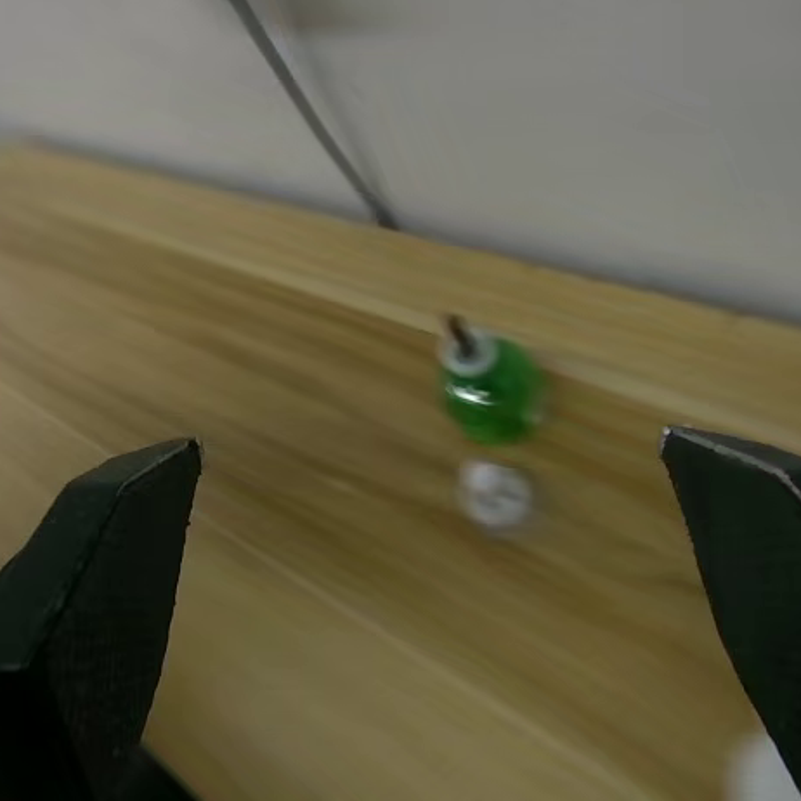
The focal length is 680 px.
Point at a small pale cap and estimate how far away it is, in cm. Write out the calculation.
Pixel: (493, 493)
Opposite edges: (461, 493), (535, 501)
Apparent size = sqrt((535 - 461)^2 + (501 - 493)^2) = 74 px
Physical size ≈ 3.2 cm
Depth = focal length * physical size / apparent size = 680 * 3.2 / 74 = 29.4 cm
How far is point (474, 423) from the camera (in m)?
0.30
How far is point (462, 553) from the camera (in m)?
0.29
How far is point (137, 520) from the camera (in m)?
0.08
